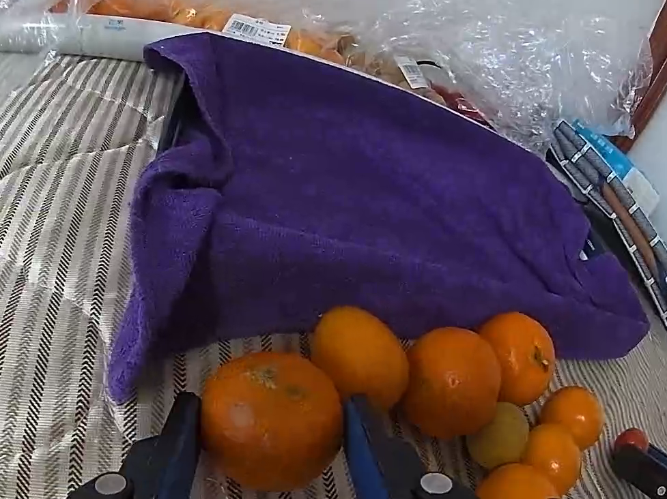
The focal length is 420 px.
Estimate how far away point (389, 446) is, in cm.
9.0
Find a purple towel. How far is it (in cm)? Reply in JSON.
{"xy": [314, 188], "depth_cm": 21.8}
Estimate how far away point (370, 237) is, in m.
0.206
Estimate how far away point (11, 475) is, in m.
0.096
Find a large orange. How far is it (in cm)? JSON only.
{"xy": [272, 416], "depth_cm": 10.3}
